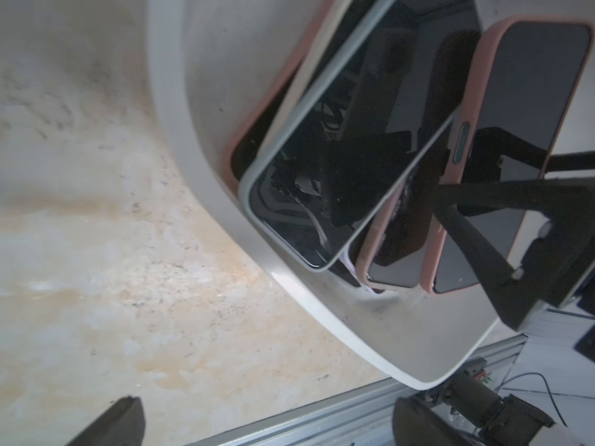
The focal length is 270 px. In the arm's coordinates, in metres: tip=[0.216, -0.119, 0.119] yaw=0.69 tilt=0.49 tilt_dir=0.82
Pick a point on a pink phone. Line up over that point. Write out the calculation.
Pink phone: pixel (530, 95)
Going straight down, the gripper lands at: (185, 273)
Offset right in the image: about 0.170 m
Offset up in the image: about 0.099 m
Image right, in the arm's axes = (cos(yaw), sin(yaw)) = (cos(0.69), sin(0.69)) = (0.771, 0.637)
Image up, in the arm's axes = (-sin(yaw), cos(yaw)) = (-0.637, 0.771)
Move = offset right * image right + offset up * image up = 0.170 * (0.771, 0.637) + 0.099 * (-0.637, 0.771) = (0.068, 0.185) m
Goal = tip + move = (0.216, -0.119) + (0.068, 0.185) = (0.284, 0.066) m
Length of the move = sqrt(0.068^2 + 0.185^2) = 0.197 m
Lined up before moving (within 0.02 m)? 0.197 >= 0.02, so no
